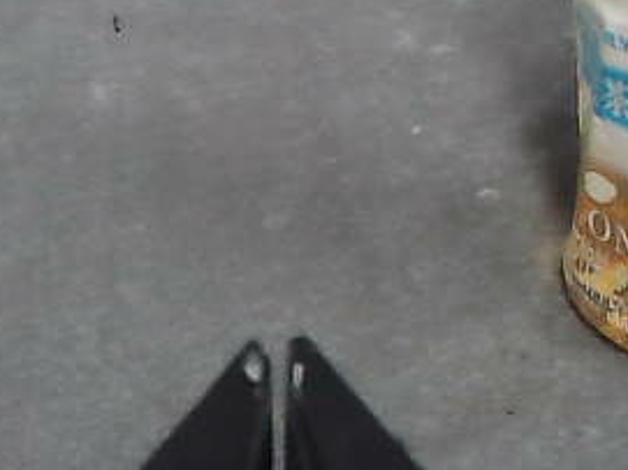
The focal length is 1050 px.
Distance of the spot at pixel (339, 114) from camera < 20 cm? Reply YES or NO. NO
Estimate the camera's range to the spot at pixel (536, 89). I need it in centimeters. 37.6
whether the spot at pixel (589, 272) is farther from the viewer than the spot at pixel (100, 17)
Reply YES or NO. NO
Is the spot at pixel (26, 239) at a shallower depth than the spot at pixel (550, 355)? Reply YES or NO. NO
the spot at pixel (559, 392) further than 50 cm from cam
Reply YES or NO. NO
How far is the spot at pixel (339, 114) to the spot at pixel (550, 355) in centimeters? 13.1
Work out how far the spot at pixel (559, 392) is from the spot at pixel (26, 239). I need it in centimeters. 17.3
